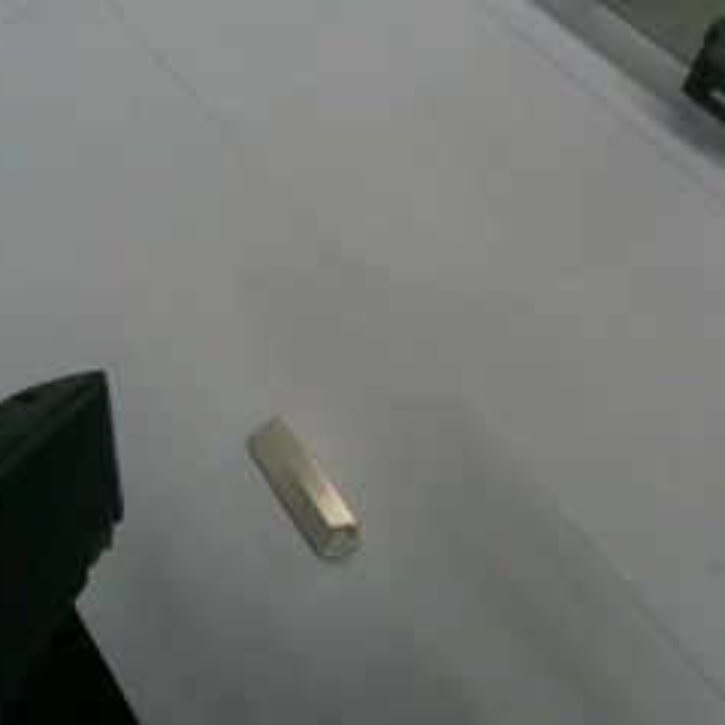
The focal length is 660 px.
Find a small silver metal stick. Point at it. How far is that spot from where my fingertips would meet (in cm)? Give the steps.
Where the fingertips would meet: at (428, 400), depth ≈ 11.2 cm
Small silver metal stick: at (303, 487), depth ≈ 16.5 cm
Ahead = object depth - fingertip depth = 16.5 - 11.2 = 5.3 cm
Right of the fingertips ≈ -2.7 cm
Down from the fingertips ≈ 2.5 cm
Straight-line distance = sqrt(ahead^2 + right^2 + down^2) = sqrt(5.3^2 + (-2.7)^2 + 2.5^2) = 6.5 cm
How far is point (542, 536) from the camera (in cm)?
15.8
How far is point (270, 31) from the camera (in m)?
0.220
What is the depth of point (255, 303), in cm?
18.8
